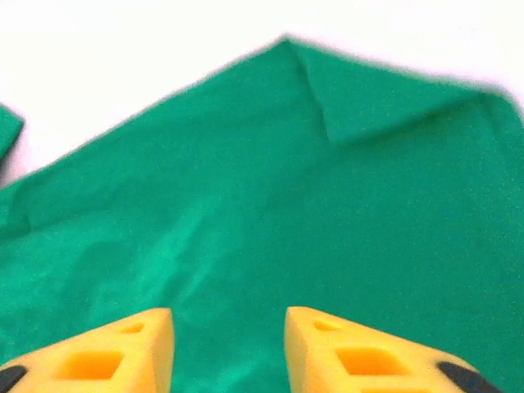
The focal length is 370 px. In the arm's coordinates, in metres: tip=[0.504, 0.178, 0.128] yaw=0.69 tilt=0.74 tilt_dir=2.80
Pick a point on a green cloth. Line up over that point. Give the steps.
Green cloth: at (301, 197)
Going straight down, the gripper lands at: (318, 285)
Gap right in the image ≈ -0.006 m
Gap up in the image ≈ 0.046 m
Image right, in the arm's axes = (cos(yaw), sin(yaw)) = (cos(0.69), sin(0.69)) = (0.771, 0.637)
Image up, in the arm's axes = (-sin(yaw), cos(yaw)) = (-0.637, 0.771)
Move = gap right × image right + gap up × image up = -0.006 × (0.771, 0.637) + 0.046 × (-0.637, 0.771) = (-0.034, 0.032) m
Target = tip + move = (0.504, 0.178) + (-0.034, 0.032) = (0.470, 0.210) m
Distance to move = √((-0.034)² + 0.032²) = 0.047 m
Lined up before moving (within 0.02 m)? 0.047 ≥ 0.02, so no
